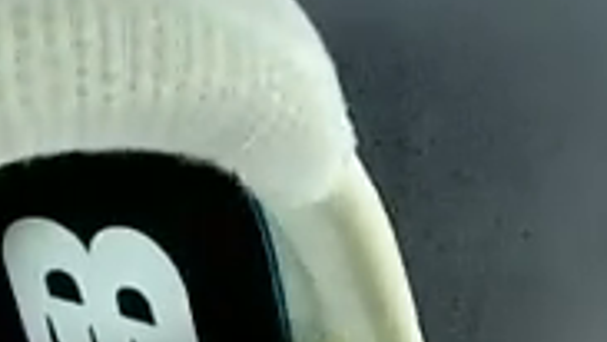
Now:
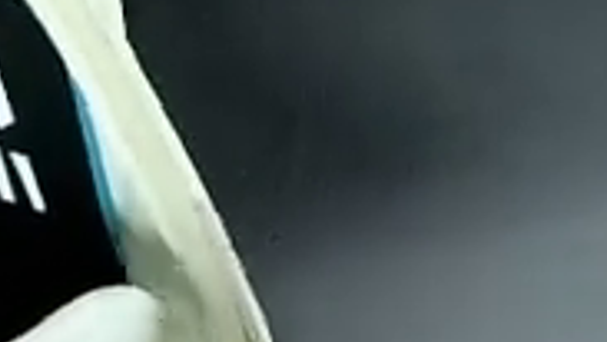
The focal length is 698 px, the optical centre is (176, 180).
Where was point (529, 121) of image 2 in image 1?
out of view
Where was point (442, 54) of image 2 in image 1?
[565, 252]
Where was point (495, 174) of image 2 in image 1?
out of view
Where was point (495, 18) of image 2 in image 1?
out of view
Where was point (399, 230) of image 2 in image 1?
out of view
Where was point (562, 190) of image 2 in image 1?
out of view
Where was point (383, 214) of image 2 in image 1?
out of view
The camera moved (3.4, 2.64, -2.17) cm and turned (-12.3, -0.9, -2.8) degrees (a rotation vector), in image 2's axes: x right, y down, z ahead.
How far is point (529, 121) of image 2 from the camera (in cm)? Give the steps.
Match in image 1: out of view, so can't triangulate
Estimated depth ~ 21.2 cm
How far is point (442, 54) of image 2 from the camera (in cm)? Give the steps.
Match in image 1: (565, 252)
Lens distortion: too large to triangulate
Estimated depth ~ 20.0 cm
